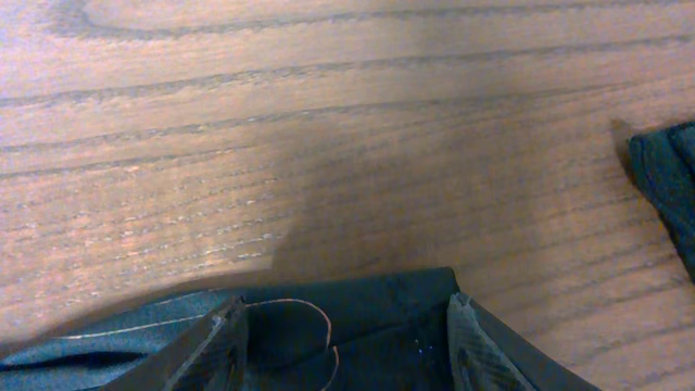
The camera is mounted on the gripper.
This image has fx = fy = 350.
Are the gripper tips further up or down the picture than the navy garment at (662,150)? down
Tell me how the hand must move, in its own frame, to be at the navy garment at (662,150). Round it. 0.10 m to the right, 0.04 m up, 0.03 m forward
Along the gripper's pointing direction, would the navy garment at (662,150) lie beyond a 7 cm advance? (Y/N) N
